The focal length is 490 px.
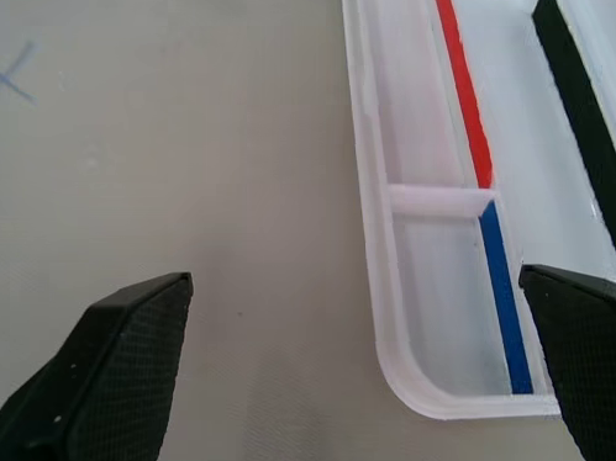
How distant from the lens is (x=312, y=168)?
163 mm

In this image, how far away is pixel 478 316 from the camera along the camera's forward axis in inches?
5.81

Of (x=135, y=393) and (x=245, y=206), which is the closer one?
(x=135, y=393)

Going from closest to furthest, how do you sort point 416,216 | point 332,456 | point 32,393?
1. point 32,393
2. point 332,456
3. point 416,216

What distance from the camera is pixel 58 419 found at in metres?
0.056

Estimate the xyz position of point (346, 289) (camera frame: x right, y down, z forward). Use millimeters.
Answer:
(11, 17, 144)

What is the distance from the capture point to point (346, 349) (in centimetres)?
13.6

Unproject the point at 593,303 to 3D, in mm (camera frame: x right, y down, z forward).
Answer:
(45, 12, 75)

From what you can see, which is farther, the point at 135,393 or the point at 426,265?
the point at 426,265

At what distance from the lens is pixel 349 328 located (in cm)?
13.9

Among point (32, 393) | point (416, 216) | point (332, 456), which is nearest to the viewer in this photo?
point (32, 393)

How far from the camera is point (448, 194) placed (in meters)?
0.158

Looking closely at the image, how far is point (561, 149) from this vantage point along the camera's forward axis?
178mm

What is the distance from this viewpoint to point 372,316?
0.144 meters

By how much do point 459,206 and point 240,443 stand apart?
0.100 metres

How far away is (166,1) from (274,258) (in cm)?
12.2

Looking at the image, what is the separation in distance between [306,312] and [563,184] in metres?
0.105

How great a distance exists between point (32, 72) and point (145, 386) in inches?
5.77

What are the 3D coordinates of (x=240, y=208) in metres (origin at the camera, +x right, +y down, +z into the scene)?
(-0.021, -0.007, 0.151)

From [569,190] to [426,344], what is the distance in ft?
0.266

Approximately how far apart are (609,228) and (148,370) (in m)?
0.150

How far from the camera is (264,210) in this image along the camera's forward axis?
0.499 feet
